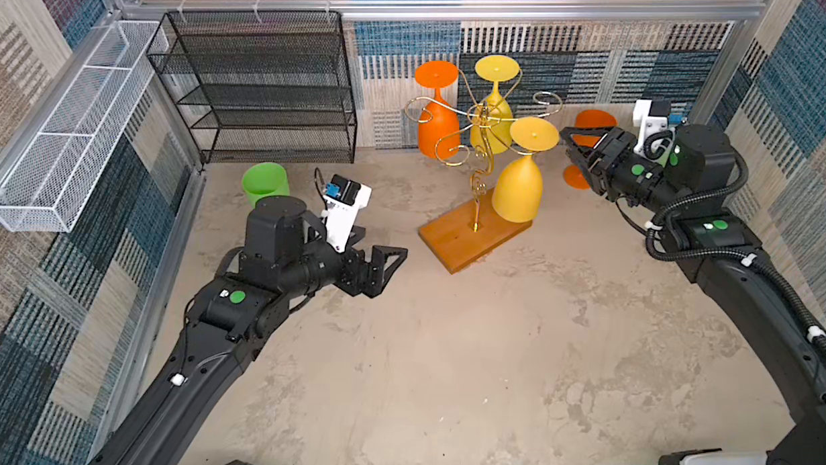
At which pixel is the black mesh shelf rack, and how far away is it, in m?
(253, 87), 1.130 m
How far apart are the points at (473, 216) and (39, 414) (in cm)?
78.7
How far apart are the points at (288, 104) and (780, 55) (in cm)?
100.0
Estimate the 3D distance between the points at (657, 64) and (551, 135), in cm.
50.6
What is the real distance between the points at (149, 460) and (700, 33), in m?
1.173
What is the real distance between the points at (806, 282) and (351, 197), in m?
0.821
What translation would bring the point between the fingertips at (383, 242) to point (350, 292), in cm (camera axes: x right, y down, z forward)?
-3.5, 5.7, -8.9
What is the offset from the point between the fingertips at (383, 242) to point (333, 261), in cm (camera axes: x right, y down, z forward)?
-5.5, 1.5, -10.3
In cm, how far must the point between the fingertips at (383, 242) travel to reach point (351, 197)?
12.5
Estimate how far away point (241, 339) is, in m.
0.500
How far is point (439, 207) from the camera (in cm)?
113.2
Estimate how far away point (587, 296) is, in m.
0.992
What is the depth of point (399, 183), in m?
1.177
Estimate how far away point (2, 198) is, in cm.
64.6
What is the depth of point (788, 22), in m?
0.929
